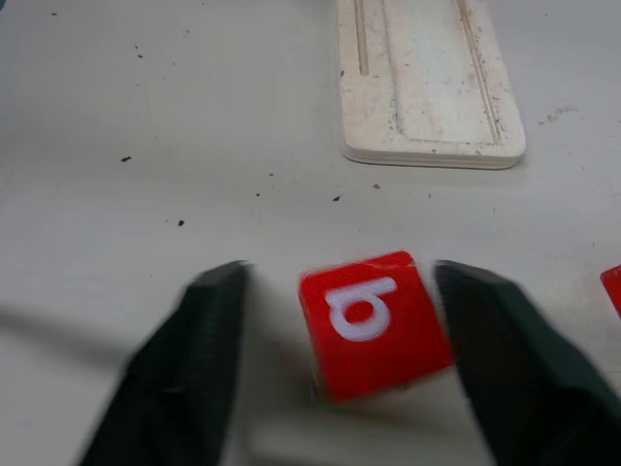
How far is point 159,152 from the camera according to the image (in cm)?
11.7

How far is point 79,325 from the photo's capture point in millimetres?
93

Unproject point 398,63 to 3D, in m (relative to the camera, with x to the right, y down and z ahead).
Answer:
(0.033, -0.060, 0.135)

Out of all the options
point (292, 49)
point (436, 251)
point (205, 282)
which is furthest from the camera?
point (292, 49)

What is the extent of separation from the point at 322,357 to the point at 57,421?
0.061 m

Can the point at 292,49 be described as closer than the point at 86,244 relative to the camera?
No

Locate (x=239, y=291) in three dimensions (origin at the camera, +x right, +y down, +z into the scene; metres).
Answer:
(-0.016, 0.015, 0.095)

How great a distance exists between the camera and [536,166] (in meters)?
0.121

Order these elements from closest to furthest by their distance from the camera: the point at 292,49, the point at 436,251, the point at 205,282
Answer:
the point at 205,282, the point at 436,251, the point at 292,49

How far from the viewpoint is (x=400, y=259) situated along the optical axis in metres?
0.100

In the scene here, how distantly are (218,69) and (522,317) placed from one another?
119mm

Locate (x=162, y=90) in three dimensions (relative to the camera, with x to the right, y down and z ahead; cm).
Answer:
(-4.8, -4.8, 12.8)

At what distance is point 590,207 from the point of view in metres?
0.116

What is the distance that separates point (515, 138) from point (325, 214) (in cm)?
6.9

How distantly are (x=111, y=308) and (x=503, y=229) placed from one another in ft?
0.359

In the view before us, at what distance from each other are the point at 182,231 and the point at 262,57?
0.236 feet

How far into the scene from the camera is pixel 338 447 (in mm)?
85

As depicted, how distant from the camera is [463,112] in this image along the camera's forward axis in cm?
12.7

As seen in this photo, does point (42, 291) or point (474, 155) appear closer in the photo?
point (42, 291)

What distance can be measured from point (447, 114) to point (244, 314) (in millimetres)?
92

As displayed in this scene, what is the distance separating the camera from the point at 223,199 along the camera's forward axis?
0.111 m

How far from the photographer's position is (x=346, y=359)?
90 mm

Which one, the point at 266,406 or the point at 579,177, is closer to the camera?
the point at 266,406
